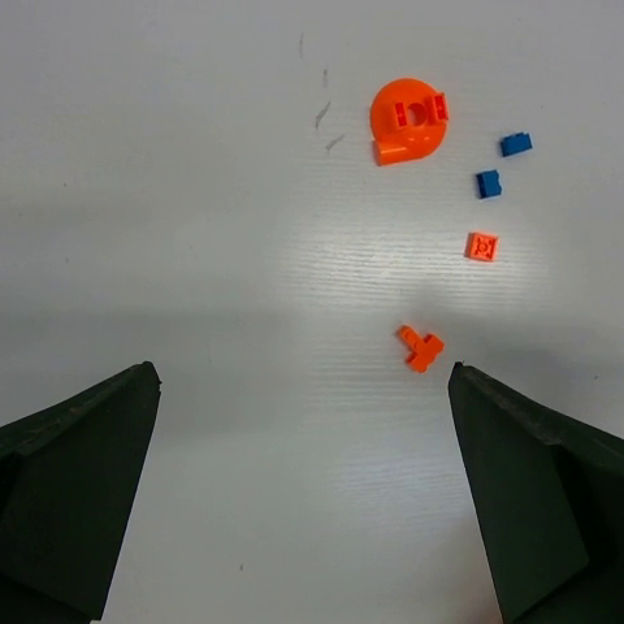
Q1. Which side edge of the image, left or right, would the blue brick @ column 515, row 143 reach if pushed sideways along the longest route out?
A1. left

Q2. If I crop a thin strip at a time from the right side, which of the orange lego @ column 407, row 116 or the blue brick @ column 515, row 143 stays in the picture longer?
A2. the orange lego

